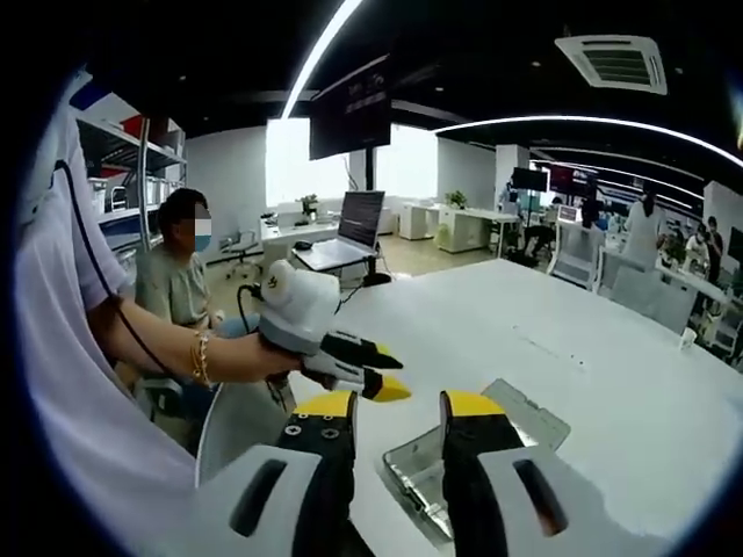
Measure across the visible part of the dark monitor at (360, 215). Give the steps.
Actual size ≈ 21.8 cm
Endpoints: (356, 241), (365, 192)
Apparent size = √((365 − 356)² + (241 − 192)²) = 50 px
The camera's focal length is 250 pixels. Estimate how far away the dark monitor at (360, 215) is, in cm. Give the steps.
Distance from the camera = focal length × actual size / apparent size = 250 × 21.8 / 50 = 109.0 cm
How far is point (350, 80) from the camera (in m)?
0.714
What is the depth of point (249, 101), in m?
2.753
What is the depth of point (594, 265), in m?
1.580
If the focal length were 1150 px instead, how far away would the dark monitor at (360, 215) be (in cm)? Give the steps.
Distance from the camera = focal length × actual size / apparent size = 1150 × 21.8 / 50 = 501.4 cm
